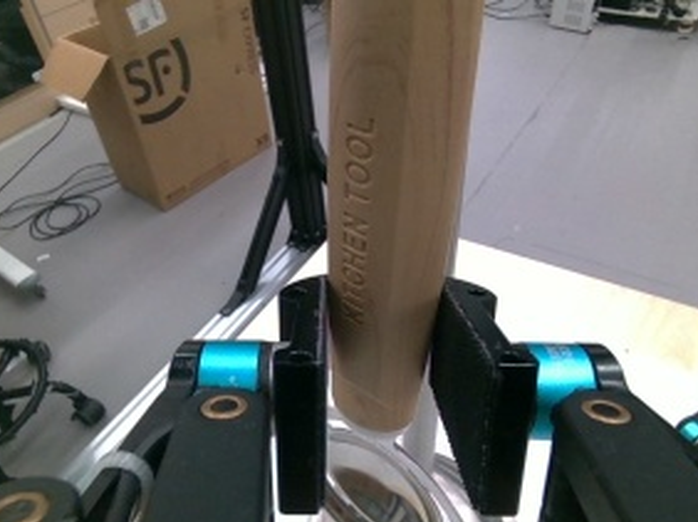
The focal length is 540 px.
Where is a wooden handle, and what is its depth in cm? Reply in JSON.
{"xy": [404, 43], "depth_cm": 7.3}
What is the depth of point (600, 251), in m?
1.477
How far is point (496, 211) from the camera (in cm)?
163.7
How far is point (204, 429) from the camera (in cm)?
6.5
